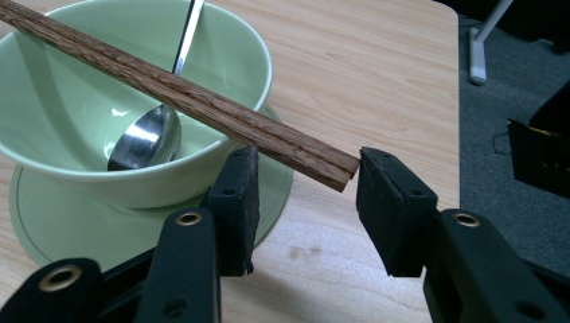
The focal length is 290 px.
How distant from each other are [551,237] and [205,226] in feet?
4.03

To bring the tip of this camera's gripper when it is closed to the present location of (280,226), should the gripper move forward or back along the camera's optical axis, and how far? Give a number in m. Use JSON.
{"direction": "forward", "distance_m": 0.053}

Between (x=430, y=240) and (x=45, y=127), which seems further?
(x=45, y=127)

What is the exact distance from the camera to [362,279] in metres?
0.15

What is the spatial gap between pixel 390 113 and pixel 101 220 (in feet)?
0.68

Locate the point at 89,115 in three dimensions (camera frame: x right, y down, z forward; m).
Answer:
(-0.113, -0.027, 0.168)

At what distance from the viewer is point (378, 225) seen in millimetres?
84

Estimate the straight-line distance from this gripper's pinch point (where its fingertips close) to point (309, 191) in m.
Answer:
0.07

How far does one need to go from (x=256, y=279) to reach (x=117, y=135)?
0.12 meters

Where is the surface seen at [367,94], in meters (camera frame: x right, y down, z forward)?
(0.068, -0.054, 0.240)

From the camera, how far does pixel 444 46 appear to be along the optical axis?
297 mm

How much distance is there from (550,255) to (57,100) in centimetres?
121.5

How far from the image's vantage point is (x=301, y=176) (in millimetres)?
186

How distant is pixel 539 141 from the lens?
1.14m

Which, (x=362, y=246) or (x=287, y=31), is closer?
(x=362, y=246)

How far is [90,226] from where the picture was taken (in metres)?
0.15

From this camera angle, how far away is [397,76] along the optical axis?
0.849 ft

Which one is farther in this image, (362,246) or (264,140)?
(362,246)

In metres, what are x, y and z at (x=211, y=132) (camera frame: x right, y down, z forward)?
(-0.048, -0.019, 0.193)

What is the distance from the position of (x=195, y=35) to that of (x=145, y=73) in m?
0.07

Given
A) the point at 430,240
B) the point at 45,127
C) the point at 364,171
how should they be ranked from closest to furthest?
the point at 430,240, the point at 364,171, the point at 45,127

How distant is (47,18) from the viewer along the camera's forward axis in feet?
0.46

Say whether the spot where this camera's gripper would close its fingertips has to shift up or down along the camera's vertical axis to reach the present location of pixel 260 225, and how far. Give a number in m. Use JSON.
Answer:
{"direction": "down", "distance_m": 0.029}

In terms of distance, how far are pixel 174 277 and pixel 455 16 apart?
1.333 ft

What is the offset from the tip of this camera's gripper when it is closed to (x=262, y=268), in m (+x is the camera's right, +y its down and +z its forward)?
(-0.020, 0.049, 0.039)

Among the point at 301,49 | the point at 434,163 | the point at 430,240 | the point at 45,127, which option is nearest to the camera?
the point at 430,240

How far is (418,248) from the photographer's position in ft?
0.24
